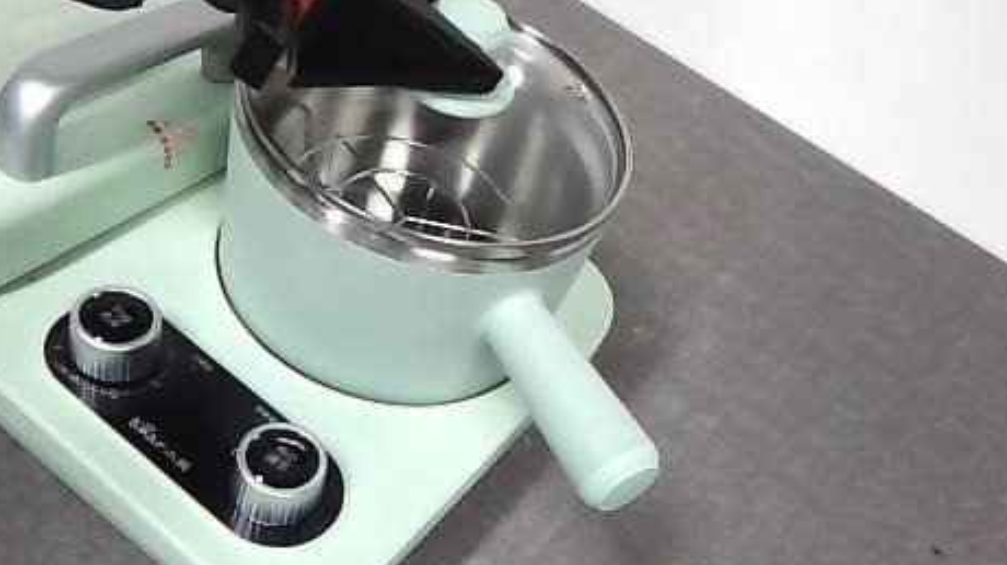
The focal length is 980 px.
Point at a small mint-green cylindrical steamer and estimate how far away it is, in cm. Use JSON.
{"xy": [406, 233], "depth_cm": 33.5}
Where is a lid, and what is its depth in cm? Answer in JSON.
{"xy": [493, 182], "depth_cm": 43.7}
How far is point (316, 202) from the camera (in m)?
0.34
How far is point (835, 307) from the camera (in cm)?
60.8
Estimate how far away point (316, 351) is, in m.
0.39
